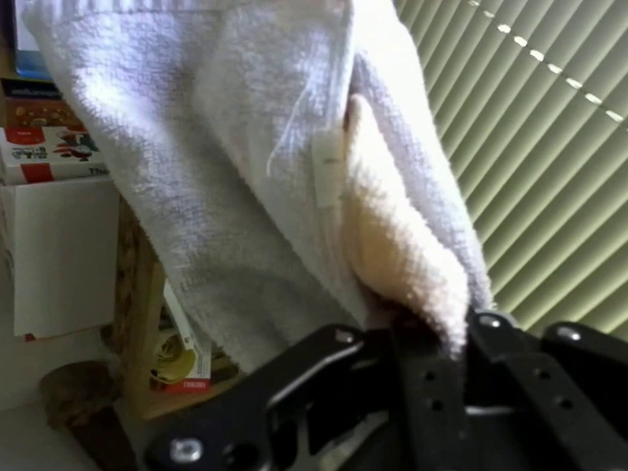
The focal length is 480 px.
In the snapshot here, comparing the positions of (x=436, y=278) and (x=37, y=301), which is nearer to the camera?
(x=436, y=278)

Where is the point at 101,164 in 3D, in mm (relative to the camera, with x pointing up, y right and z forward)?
(63, -187, 435)

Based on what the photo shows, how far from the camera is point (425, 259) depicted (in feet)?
0.405

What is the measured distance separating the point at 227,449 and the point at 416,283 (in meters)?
0.062

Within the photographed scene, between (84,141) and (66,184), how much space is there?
4.9 centimetres

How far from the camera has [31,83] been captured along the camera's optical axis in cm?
41.0

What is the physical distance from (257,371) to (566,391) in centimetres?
6.4

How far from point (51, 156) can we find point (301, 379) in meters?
0.396

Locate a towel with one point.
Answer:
(233, 177)

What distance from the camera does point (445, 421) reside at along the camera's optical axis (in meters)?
0.083

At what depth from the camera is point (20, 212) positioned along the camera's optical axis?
41.3 cm

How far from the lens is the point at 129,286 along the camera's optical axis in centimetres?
49.4

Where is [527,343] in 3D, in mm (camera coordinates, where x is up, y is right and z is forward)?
(-27, 54, 118)

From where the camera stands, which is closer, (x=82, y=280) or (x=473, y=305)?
(x=473, y=305)

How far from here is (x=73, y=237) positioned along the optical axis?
45.6 cm

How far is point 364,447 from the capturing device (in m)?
0.088

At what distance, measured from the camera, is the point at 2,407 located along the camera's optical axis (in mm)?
818

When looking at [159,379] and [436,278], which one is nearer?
[436,278]
